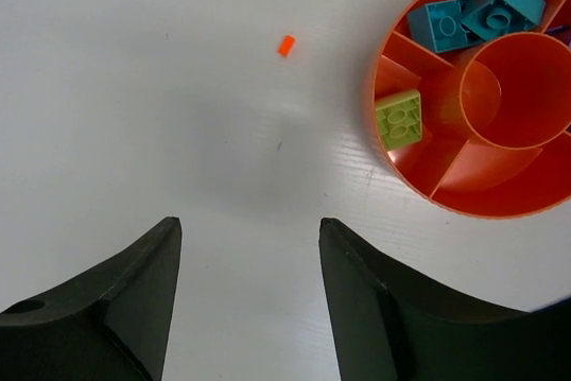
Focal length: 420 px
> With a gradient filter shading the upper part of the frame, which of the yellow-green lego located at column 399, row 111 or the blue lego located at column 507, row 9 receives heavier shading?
the blue lego
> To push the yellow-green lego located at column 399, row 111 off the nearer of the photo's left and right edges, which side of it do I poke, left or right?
left
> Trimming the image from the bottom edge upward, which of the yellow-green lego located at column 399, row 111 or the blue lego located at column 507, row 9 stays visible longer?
the blue lego
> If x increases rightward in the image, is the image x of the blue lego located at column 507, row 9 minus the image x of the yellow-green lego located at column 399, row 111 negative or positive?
positive
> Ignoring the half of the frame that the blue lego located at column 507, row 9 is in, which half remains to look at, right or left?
left
